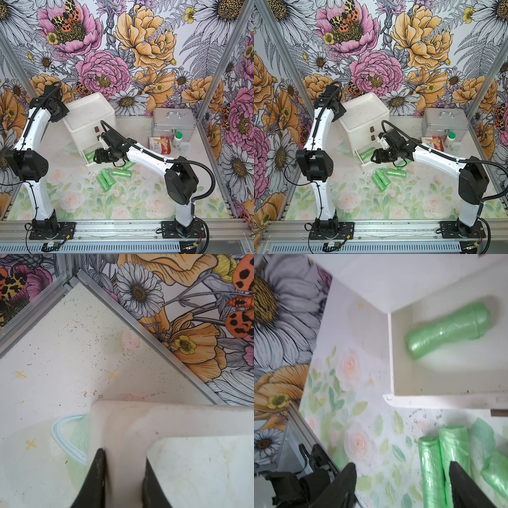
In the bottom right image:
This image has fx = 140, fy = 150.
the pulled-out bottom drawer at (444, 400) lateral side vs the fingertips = Right
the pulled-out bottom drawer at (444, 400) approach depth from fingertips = 6.7 cm
